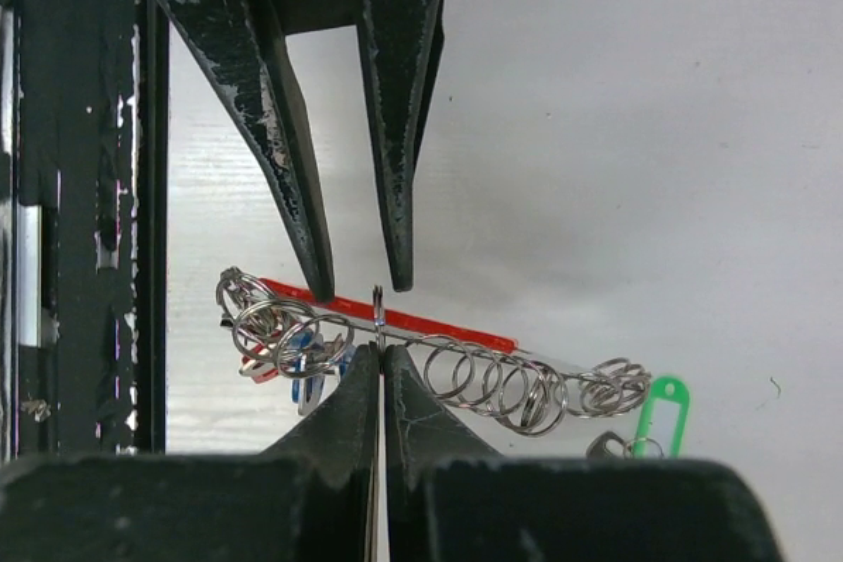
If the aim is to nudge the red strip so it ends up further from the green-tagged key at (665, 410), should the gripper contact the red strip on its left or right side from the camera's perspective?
Right

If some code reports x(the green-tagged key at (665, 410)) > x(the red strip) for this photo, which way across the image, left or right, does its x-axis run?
Right

